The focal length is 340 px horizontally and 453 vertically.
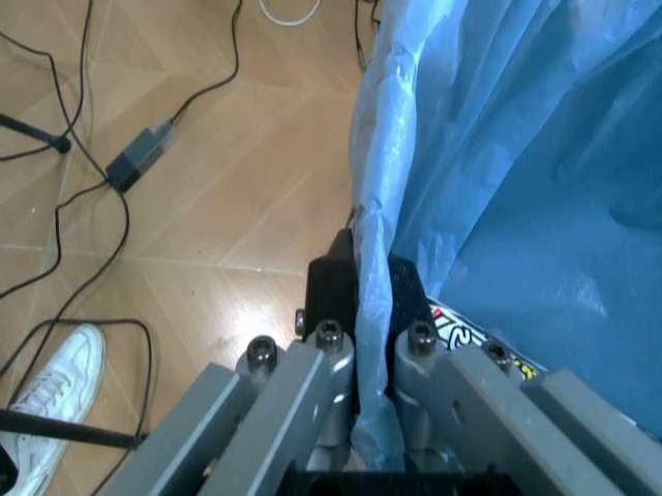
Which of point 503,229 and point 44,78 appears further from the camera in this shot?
point 44,78

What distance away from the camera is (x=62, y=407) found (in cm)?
63.4

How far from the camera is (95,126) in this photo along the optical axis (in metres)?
0.831

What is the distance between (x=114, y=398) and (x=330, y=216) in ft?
1.839

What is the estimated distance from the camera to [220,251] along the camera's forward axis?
78.9cm

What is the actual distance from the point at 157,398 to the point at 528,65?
774 millimetres

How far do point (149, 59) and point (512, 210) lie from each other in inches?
38.53

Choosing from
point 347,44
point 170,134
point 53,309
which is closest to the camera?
point 53,309

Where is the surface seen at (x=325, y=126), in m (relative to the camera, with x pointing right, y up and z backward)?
(-0.014, 0.243, -0.896)

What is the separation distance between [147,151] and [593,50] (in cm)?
86.0

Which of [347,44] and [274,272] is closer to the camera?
[274,272]

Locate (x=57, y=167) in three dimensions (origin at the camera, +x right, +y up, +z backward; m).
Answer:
(-0.659, 0.144, -0.797)

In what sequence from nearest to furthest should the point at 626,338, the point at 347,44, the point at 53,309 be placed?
the point at 626,338 < the point at 53,309 < the point at 347,44

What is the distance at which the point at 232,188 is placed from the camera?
0.829m

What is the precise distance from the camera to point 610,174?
7.14 inches

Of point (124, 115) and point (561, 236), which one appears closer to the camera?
point (561, 236)

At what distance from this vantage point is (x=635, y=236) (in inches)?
7.18

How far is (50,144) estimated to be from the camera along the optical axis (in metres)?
0.759

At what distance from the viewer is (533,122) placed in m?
0.172

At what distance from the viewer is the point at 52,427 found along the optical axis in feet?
1.584

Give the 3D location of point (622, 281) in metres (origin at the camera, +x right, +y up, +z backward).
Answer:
(0.161, -0.014, -0.185)

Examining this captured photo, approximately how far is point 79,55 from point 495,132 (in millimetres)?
1077

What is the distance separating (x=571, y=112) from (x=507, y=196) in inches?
1.84
